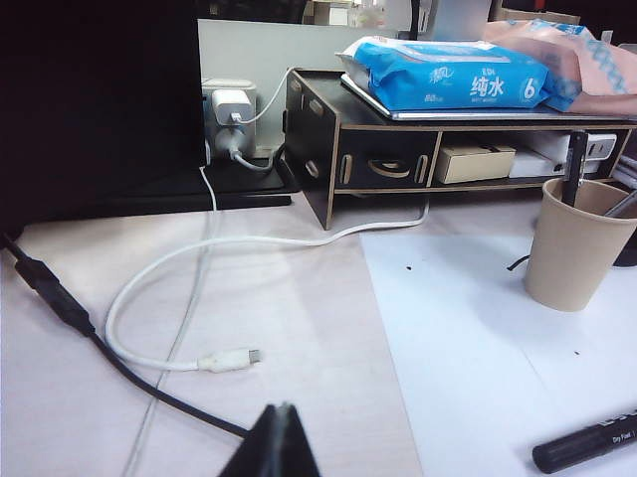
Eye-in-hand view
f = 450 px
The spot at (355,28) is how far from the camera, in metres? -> roughly 0.593 m
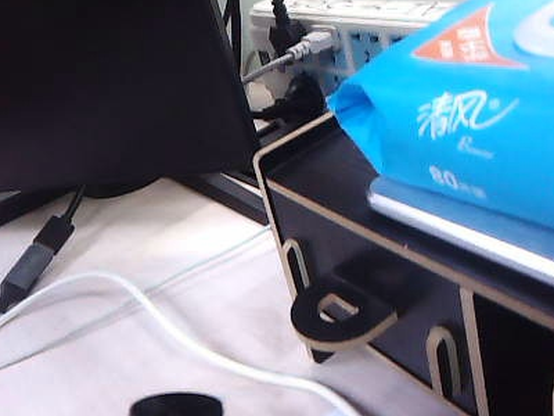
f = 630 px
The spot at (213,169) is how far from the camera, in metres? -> roughly 0.426 m
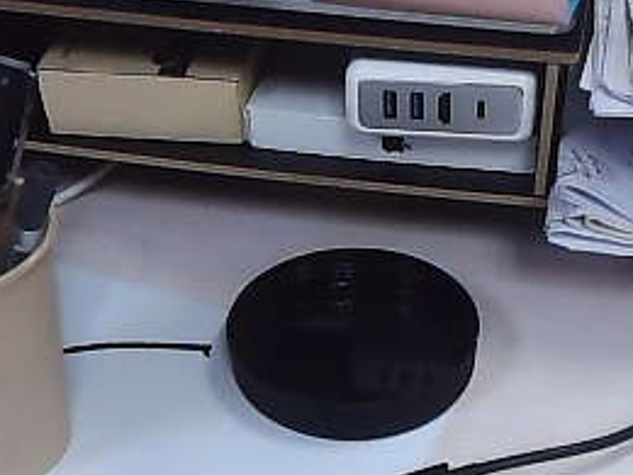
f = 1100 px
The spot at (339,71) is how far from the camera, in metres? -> roughly 0.505 m
